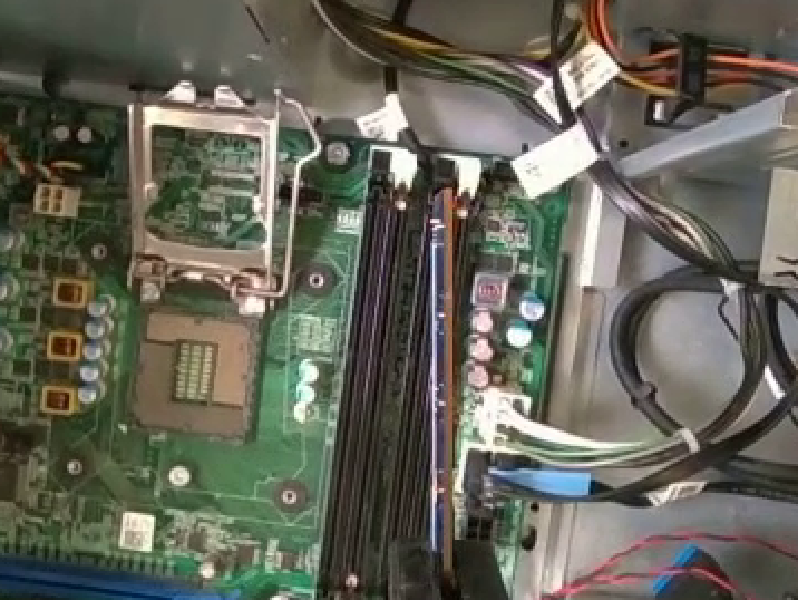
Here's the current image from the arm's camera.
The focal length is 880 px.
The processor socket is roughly 1.6 inches across.
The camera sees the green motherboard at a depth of 11.9 inches.
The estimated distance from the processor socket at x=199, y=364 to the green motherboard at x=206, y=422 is 0.8 inches.
